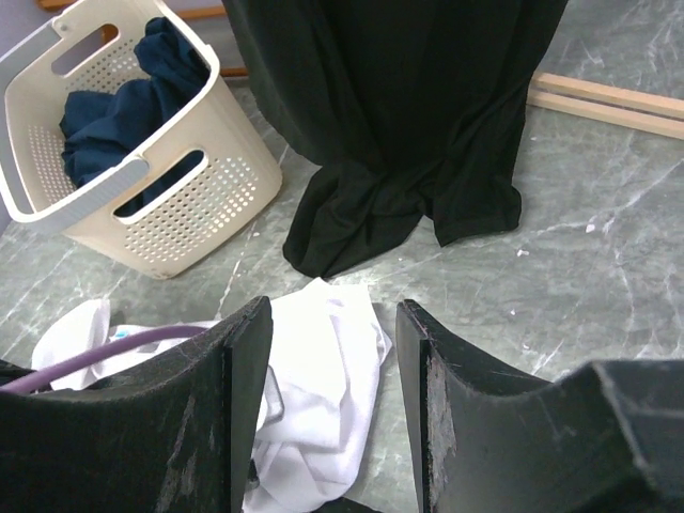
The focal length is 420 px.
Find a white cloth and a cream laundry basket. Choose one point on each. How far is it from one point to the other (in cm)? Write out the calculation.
White cloth: pixel (331, 346), depth ~ 43.3 cm
Cream laundry basket: pixel (184, 224), depth ~ 49.9 cm
Difference across the image ~ 22.1 cm
Depth difference = 49.9 - 43.3 = 6.6 cm
Distance = sqrt(difference across the image**2 + depth difference**2) = sqrt(22.1**2 + 6.6**2) = 23.1 cm
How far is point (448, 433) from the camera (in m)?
0.069
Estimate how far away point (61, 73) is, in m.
0.639
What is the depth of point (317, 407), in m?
0.394
